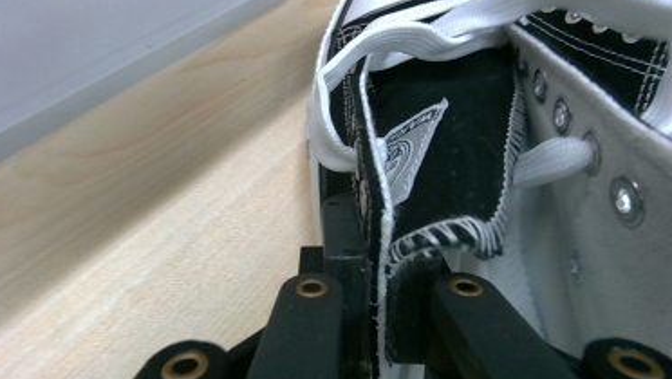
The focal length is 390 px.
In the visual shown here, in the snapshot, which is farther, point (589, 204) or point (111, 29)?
point (111, 29)

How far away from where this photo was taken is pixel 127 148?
168 millimetres

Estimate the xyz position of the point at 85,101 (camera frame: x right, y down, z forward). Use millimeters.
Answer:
(-111, -39, 171)

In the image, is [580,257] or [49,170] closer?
[580,257]

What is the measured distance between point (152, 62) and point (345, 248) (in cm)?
15.5

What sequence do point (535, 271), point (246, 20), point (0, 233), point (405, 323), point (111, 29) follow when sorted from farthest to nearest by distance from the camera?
1. point (246, 20)
2. point (111, 29)
3. point (0, 233)
4. point (535, 271)
5. point (405, 323)

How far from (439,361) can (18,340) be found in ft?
0.445

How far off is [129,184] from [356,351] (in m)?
0.127

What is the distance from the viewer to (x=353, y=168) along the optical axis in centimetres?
10.4

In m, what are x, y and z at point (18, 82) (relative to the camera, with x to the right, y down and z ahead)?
(-0.135, -0.046, 0.164)

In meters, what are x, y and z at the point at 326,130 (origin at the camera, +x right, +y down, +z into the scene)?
(-0.003, -0.016, 0.110)

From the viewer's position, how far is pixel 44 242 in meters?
0.142

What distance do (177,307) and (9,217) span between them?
0.073m

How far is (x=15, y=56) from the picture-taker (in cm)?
17.1

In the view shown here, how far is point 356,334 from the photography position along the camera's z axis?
77 mm

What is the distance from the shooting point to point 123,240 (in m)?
0.149

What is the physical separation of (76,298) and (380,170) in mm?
121

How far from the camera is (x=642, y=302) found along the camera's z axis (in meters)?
0.074

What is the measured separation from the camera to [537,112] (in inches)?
4.16

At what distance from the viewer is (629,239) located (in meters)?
0.076

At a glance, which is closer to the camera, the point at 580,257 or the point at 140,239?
the point at 580,257

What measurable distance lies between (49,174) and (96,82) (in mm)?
46

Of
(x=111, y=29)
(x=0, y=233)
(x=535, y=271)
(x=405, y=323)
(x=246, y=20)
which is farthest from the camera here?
(x=246, y=20)
